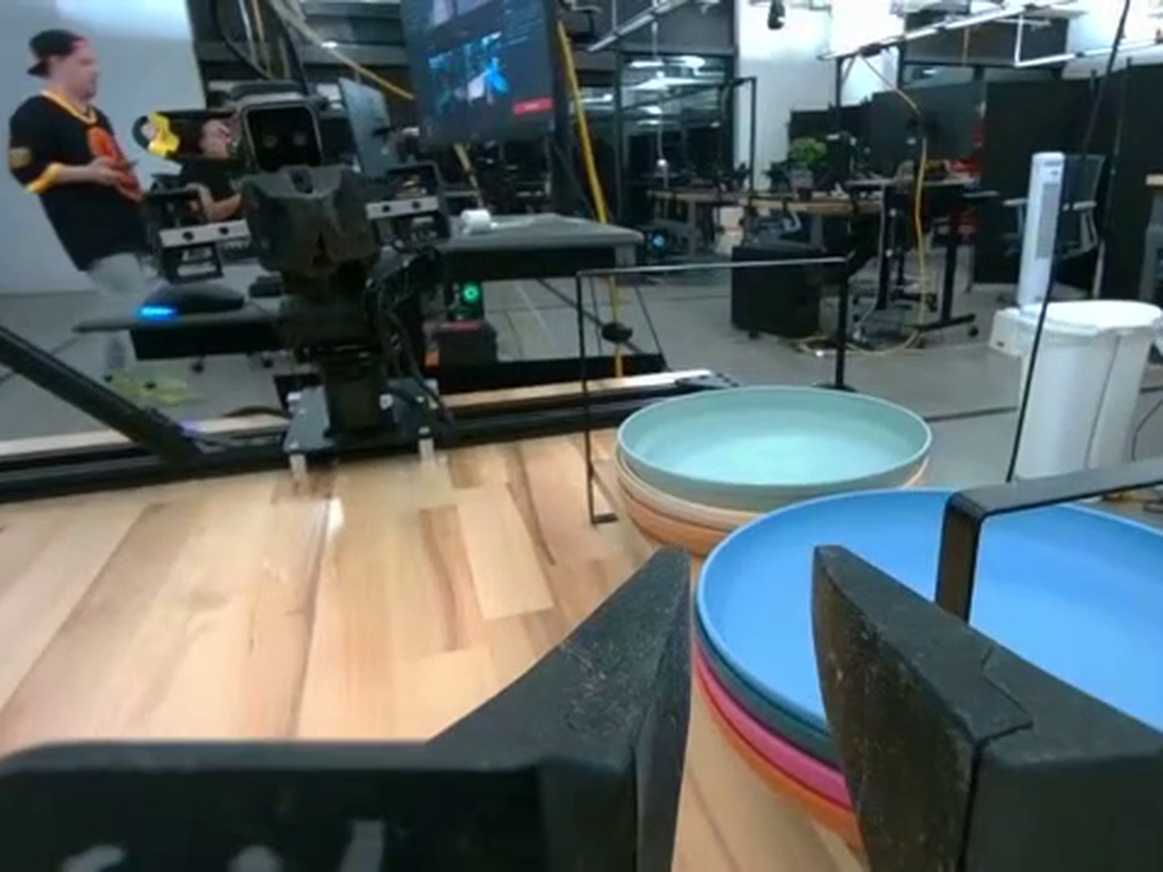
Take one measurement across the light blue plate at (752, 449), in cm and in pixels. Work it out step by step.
Physical span ≈ 18.0 cm
Edges: (621, 449), (926, 449)
Apparent span = 926 − 621 = 305 px
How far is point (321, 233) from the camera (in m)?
0.497
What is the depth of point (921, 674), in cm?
7.0
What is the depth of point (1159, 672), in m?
0.266
